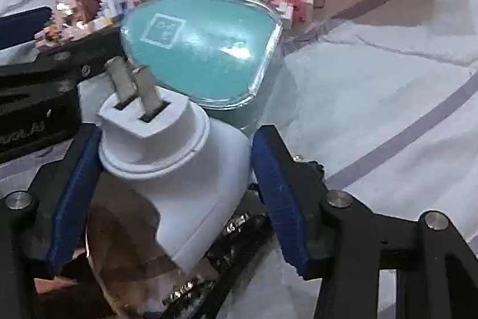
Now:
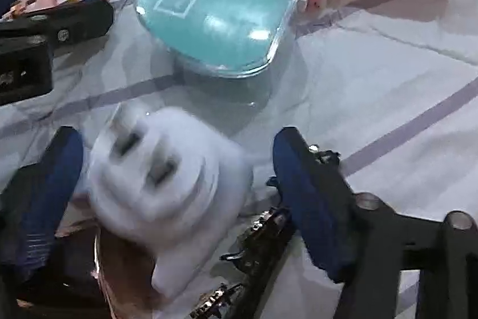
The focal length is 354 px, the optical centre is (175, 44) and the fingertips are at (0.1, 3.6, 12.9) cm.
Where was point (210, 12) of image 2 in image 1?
[195, 42]
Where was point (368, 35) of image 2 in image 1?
[355, 46]
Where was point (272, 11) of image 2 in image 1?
[256, 37]
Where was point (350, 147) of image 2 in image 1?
[342, 161]
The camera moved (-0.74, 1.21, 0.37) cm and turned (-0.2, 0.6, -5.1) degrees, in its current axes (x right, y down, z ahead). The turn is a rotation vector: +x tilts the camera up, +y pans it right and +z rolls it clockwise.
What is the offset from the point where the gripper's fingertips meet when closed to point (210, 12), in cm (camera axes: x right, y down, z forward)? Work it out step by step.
Same point in image 1: (195, 42)
Lens distortion: small
With the camera's turn undone = (195, 42) rotated by (0.2, -0.6, 5.1) degrees = (191, 42)
Shift in y = 42 - 12 = 30 px
Pixels from centre = 42 - 44 = -2 px
Depth = (focal length * move down - pixels from centre * move ahead) / shift = (354 * 1.21 - (-2) * 0.37) / 30 = (428.34 - (-0.74)) / 30 = 429.08 / 30 = 14.3 cm
Right of the camera = (x - centre x) * depth / focal length = (210 - 175) * 14.3 / 354 = 1.4 cm
Down from the camera = (y - centre y) * depth / focal length = (12 - 44) * 14.3 / 354 = -1.3 cm
From the fingertips = (right, down, depth) - fingertips = (1.4, -1.3, 14.3) - (0.1, 3.6, 12.9) = (1.3, -4.9, 1.4) cm
Would closing now pinch that exact spot? no
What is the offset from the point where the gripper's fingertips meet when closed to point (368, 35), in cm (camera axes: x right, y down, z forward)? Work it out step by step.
Same point in image 1: (355, 46)
Lens distortion: too large to triangulate
Estimated depth: about 14.8 cm
Right of the camera: about 9.0 cm
Down from the camera: about -0.4 cm
From the fingertips = (right, down, depth) - fingertips = (9.0, -0.4, 14.8) - (0.1, 3.6, 12.9) = (8.9, -4.0, 1.9) cm
Would closing now pinch that exact spot? no
